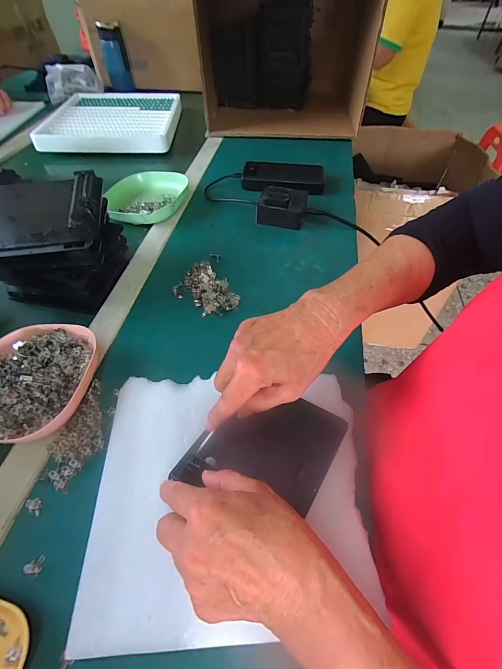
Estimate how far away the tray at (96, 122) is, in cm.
78.7
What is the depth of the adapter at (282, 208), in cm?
54.2
